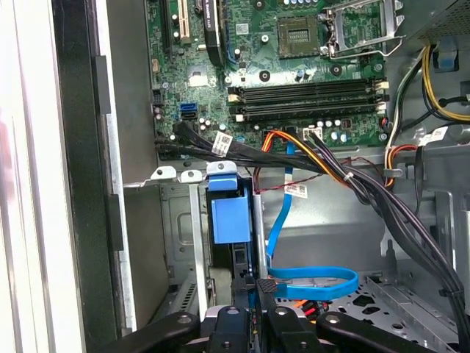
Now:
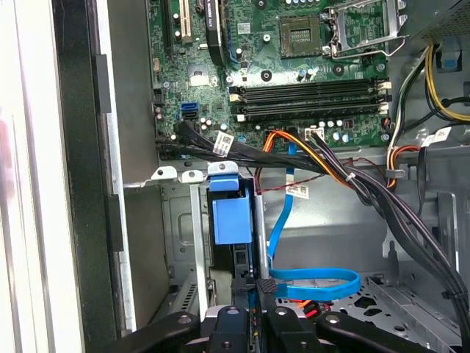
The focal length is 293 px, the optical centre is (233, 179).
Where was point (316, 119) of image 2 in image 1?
[314, 119]
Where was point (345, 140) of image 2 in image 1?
[343, 140]
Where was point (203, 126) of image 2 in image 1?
[202, 127]
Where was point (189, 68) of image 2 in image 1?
[187, 68]
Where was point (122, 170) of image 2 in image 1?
[122, 171]
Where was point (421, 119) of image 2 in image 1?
[419, 119]
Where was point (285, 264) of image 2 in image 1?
[284, 263]
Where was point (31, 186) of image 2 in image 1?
[31, 187]
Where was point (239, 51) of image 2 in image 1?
[237, 51]
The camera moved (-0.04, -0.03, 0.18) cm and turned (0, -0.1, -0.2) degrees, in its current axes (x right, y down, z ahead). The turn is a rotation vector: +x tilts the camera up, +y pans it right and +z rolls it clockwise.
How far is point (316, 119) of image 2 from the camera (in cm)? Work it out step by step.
Match in image 1: (314, 119)
Lens distortion: small
Corrected for the turn = (314, 119) rotated by (0, 0.1, 0.2) degrees = (315, 119)
Parallax in x = 315 - 316 = -1 px, too small to triangulate
Depth by eye: about 30.0 cm
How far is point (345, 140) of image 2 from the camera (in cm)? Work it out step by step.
Match in image 1: (343, 140)
Lens distortion: small
Corrected for the turn = (343, 140) rotated by (0, 0.1, 0.2) degrees = (344, 140)
Parallax in x = 344 - 345 = -1 px, too small to triangulate
Depth by eye: about 29.7 cm
